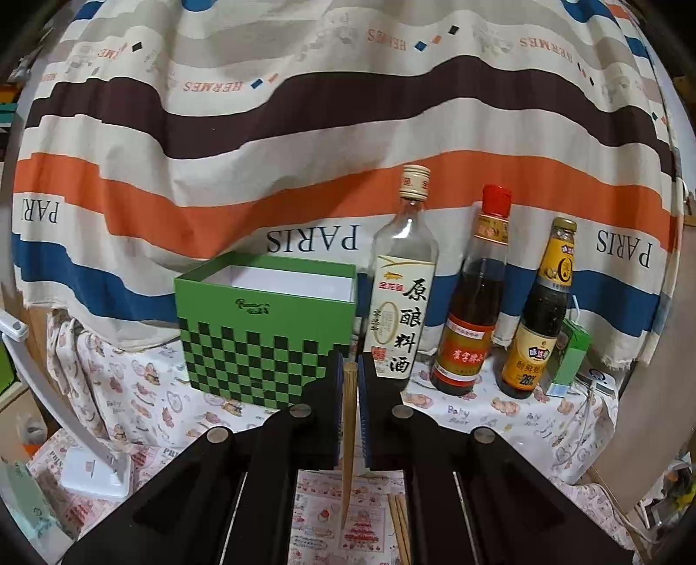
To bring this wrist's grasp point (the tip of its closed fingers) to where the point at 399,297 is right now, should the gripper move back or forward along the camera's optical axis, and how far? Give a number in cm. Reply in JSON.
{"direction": "forward", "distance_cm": 13.7}

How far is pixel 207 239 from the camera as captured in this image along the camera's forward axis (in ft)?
0.920

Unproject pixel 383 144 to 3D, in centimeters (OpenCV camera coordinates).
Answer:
(4.6, -18.1, 29.5)

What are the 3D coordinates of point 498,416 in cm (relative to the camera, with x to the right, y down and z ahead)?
(19.8, 16.4, 27.8)

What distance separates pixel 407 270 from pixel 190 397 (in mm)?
304

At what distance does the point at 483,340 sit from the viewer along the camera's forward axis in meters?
0.277

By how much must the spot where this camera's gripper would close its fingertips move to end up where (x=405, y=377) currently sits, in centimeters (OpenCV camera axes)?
(6.9, 6.8, 16.7)

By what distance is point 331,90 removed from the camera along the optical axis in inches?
8.38

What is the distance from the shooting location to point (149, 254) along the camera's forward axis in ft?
0.862

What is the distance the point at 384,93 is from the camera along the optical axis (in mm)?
254

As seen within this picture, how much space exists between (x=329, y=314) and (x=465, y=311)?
16.1 cm

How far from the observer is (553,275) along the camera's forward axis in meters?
0.250

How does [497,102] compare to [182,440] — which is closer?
[497,102]

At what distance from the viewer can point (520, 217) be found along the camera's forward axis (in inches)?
10.64

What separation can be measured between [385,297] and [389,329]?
0.119 feet

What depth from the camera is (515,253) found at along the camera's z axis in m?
0.285

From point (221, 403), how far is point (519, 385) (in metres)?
0.388

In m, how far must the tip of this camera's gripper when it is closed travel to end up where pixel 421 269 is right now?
0.158

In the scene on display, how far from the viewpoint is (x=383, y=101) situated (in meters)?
0.259

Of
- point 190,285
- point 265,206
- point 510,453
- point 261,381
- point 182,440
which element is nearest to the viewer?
point 510,453

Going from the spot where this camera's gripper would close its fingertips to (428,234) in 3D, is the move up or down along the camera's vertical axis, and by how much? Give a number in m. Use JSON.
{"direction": "up", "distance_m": 0.091}

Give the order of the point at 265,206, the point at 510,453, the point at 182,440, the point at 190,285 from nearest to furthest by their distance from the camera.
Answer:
the point at 510,453 < the point at 190,285 < the point at 265,206 < the point at 182,440

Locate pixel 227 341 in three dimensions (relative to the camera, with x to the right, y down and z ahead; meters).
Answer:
(-0.112, 0.048, 0.231)

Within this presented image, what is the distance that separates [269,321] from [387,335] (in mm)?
128

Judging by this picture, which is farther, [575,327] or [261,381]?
[575,327]

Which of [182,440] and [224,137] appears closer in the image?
[224,137]

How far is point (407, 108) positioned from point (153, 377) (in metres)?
0.490
